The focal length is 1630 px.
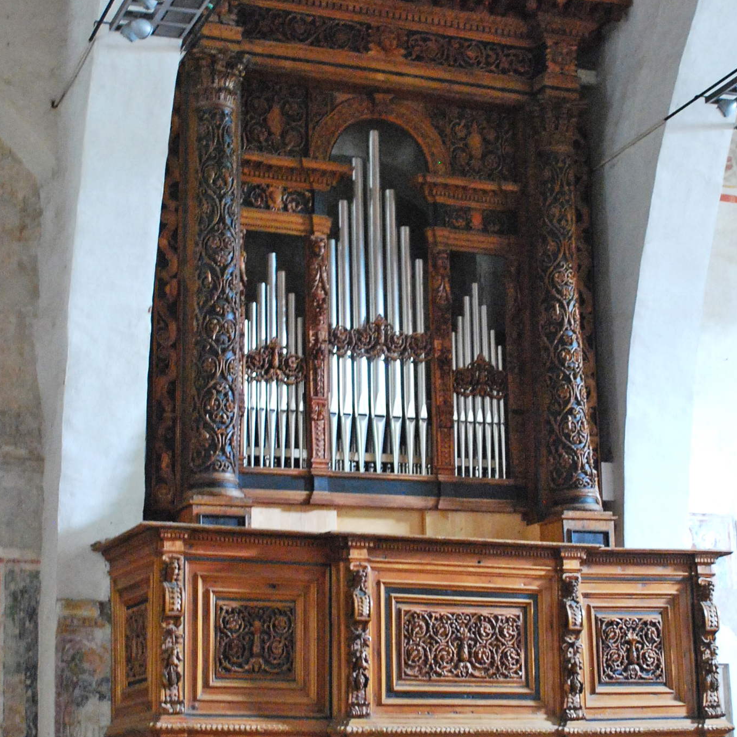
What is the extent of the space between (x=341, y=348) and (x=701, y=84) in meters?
2.65

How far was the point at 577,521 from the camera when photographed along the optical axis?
928 cm

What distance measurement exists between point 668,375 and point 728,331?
1402 mm

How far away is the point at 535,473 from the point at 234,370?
1974mm

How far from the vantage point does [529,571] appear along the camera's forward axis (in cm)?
864

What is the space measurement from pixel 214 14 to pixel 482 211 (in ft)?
6.73

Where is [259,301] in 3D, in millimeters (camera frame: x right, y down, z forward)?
(-627, -384, 9437)

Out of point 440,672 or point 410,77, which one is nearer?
point 440,672

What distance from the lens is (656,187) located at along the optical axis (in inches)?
381

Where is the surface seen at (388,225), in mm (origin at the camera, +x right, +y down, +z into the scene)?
(119, -862, 9831)

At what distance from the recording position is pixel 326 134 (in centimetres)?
982

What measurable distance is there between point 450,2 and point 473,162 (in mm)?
991

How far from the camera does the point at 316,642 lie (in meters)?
8.16

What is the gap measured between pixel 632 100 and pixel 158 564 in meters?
4.25

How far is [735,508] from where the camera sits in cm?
1079

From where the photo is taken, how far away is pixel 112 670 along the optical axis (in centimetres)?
839

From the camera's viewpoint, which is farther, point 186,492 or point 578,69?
point 578,69

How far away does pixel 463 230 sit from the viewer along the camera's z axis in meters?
9.99

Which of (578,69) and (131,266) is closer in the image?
(131,266)

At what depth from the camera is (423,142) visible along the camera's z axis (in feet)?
33.0

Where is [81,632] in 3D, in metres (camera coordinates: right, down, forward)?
(-1.48, 1.36, 8.41)
